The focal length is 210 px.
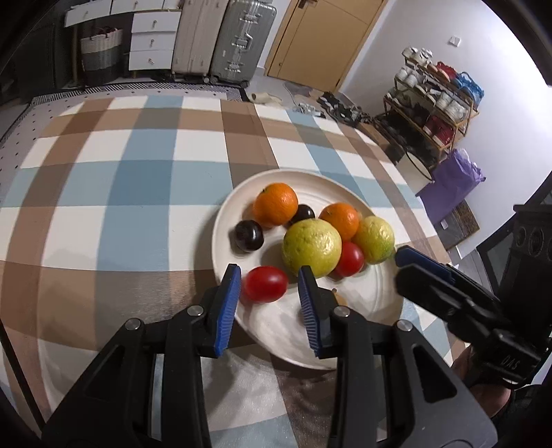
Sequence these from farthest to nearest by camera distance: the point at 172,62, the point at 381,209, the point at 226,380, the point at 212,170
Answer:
1. the point at 172,62
2. the point at 381,209
3. the point at 212,170
4. the point at 226,380

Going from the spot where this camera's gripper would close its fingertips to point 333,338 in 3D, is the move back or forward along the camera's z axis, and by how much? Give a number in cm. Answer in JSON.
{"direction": "back", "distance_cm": 6.2}

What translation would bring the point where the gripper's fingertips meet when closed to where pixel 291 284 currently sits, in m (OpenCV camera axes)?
(0.021, 0.032, 0.070)

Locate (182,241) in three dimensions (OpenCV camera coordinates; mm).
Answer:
(-85, 24, 192)

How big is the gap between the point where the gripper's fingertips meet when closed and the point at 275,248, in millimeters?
87

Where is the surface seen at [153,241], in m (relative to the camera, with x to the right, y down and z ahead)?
(-0.112, 0.024, 0.180)

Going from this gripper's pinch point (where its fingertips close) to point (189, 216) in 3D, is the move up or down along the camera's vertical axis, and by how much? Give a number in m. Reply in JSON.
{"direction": "up", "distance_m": 0.034}

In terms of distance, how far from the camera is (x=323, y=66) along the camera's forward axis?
6.900ft

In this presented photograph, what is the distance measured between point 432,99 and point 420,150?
0.466m

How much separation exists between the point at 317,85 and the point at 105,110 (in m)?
2.734

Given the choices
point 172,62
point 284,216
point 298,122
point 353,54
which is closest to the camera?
point 284,216

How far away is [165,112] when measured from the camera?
30.5 cm

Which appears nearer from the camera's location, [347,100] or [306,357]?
[306,357]

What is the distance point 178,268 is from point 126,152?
0.591 ft

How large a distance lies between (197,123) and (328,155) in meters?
0.246

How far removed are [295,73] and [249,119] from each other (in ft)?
7.905

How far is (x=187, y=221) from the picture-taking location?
0.206 metres

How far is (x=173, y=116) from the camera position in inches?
11.98

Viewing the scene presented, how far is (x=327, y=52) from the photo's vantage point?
1937 millimetres

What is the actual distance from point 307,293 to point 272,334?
0.321 ft

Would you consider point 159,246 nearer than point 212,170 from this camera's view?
Yes

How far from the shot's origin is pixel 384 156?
1.652ft

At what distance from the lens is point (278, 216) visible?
0.206 metres

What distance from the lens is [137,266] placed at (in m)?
0.161

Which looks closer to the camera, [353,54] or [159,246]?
[159,246]

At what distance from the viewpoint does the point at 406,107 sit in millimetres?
1384

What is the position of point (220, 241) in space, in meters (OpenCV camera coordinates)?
(-0.044, 0.022, 0.184)
